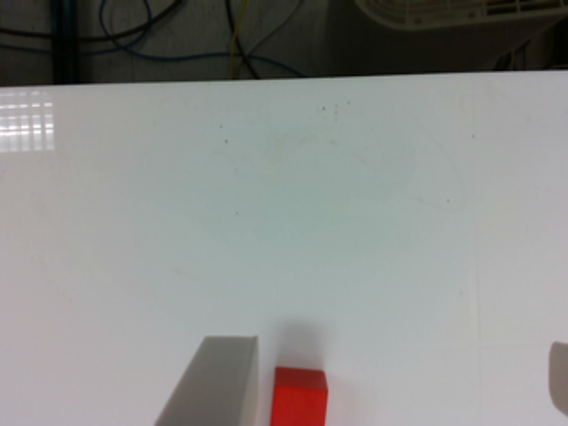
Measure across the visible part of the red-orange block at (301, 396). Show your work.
Physical size: about 2.8 cm
Edge pixels: (274, 396), (327, 396)
Apparent size = 327 - 274 = 53 px
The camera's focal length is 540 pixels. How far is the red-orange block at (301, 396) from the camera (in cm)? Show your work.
Distance from the camera = focal length * physical size / apparent size = 540 * 2.8 / 53 = 28.5 cm
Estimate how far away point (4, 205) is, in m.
0.31
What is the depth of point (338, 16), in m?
0.92
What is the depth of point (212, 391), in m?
0.11
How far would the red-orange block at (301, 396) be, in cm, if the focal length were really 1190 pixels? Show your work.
Distance from the camera = focal length * physical size / apparent size = 1190 * 2.8 / 53 = 62.9 cm
